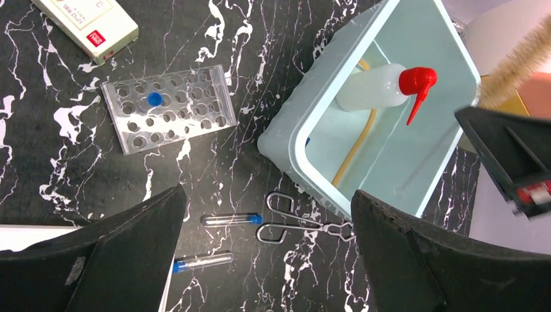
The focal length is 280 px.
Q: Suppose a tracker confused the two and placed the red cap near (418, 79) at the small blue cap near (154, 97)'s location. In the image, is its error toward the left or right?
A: Left.
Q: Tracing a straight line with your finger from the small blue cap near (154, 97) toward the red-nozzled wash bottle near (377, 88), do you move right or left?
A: Right.
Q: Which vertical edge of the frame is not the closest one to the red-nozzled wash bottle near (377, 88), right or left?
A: Left.
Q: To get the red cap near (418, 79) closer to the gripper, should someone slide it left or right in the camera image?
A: Left.
